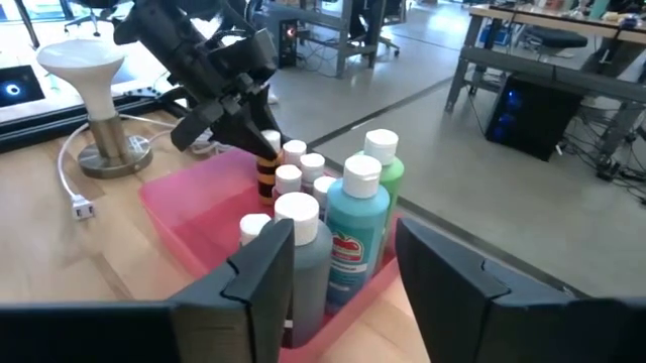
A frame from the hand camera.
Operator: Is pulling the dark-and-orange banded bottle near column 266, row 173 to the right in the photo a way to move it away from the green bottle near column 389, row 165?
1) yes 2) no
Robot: 2) no
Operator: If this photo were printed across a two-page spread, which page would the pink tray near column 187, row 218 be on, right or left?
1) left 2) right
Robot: 1) left
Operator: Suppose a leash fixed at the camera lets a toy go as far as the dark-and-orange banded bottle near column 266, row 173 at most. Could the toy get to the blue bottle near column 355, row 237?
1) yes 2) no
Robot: 1) yes
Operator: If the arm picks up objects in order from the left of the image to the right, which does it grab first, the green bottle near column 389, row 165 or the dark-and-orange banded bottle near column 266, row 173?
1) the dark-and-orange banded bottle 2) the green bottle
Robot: 1) the dark-and-orange banded bottle
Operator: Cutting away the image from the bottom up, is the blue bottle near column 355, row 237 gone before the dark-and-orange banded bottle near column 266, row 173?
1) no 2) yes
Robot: 2) yes
